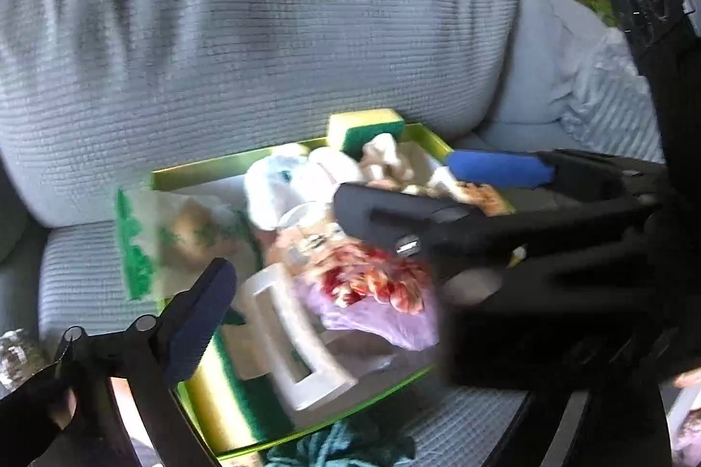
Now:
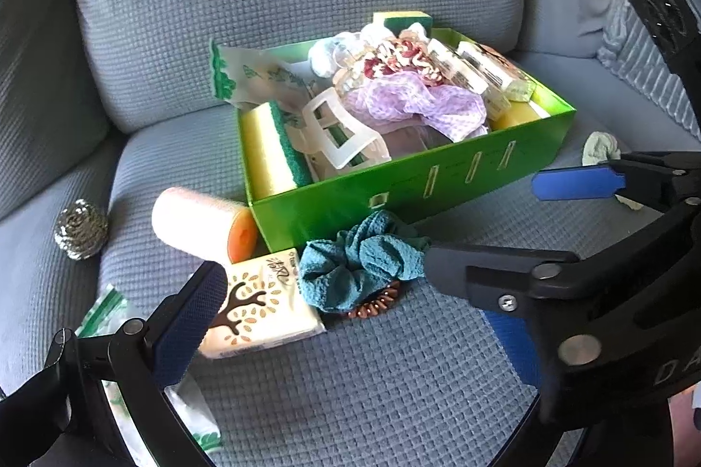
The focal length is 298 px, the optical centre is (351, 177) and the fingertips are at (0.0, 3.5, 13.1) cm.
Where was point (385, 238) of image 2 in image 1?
[352, 461]
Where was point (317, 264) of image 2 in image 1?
out of view
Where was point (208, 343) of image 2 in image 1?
out of view
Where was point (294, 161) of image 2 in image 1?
[248, 411]
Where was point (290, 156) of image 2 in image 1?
[243, 405]
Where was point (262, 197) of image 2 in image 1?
[220, 451]
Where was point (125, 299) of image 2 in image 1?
out of view
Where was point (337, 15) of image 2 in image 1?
[284, 120]
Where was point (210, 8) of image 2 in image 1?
[118, 113]
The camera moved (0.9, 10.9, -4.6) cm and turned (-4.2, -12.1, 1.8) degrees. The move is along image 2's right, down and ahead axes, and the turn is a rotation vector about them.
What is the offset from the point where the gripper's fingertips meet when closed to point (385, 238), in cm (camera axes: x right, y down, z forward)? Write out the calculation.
Same point in image 1: (352, 461)
Lens distortion: too large to triangulate
Depth ~ 15.6 cm
Right of the camera = (x - centre x) * depth / focal length = (385 - 351) * 15.6 / 298 = 1.8 cm
Down from the camera = (y - centre y) * depth / focal length = (238 - 177) * 15.6 / 298 = 3.2 cm
Offset = (right, down, depth) - fingertips = (1.8, 3.2, 15.6) - (0.0, 3.5, 13.1) = (1.8, -0.3, 2.5) cm
Would the fingertips close on that exact spot? no
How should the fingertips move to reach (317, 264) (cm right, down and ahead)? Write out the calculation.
Same point in image 1: out of view, so can't triangulate
Depth ~ 15.1 cm
Right of the camera ~ -1.8 cm
Down from the camera ~ 4.6 cm
Offset = (right, down, depth) - fingertips = (-1.8, 4.6, 15.1) - (0.0, 3.5, 13.1) = (-1.8, 1.1, 2.0) cm
Would the fingertips close on that exact spot? no
